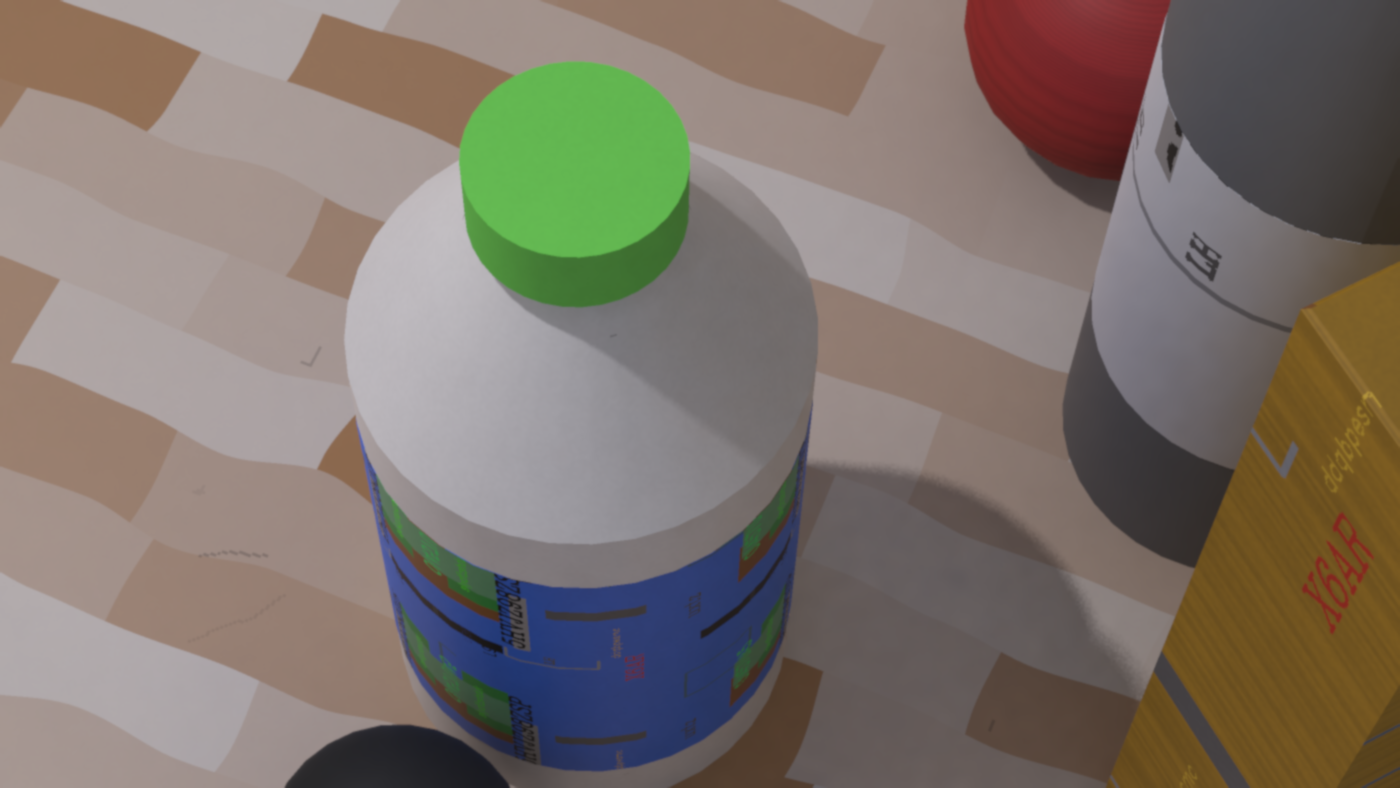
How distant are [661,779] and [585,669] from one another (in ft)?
0.183

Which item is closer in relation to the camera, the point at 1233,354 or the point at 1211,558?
the point at 1211,558

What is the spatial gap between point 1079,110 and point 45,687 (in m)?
0.208

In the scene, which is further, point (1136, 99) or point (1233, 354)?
point (1136, 99)

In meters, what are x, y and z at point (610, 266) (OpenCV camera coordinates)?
(-0.012, -0.016, 0.372)

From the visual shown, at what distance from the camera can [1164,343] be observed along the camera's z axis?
461mm

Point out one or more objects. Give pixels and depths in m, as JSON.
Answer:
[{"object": "bottle", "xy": [586, 435], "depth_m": 0.392}]

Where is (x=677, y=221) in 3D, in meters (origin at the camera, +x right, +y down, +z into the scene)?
(-0.003, -0.022, 0.376)

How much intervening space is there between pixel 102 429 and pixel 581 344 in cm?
16.7

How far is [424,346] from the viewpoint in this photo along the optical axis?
1.304 feet

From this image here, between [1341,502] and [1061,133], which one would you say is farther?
[1061,133]

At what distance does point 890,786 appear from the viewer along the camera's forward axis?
49.5 centimetres

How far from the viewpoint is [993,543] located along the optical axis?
20.34 inches

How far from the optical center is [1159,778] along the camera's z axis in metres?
0.455

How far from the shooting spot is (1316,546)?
0.363m

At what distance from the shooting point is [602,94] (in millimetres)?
380

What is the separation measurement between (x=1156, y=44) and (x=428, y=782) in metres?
0.182

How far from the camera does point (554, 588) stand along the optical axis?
16.28 inches
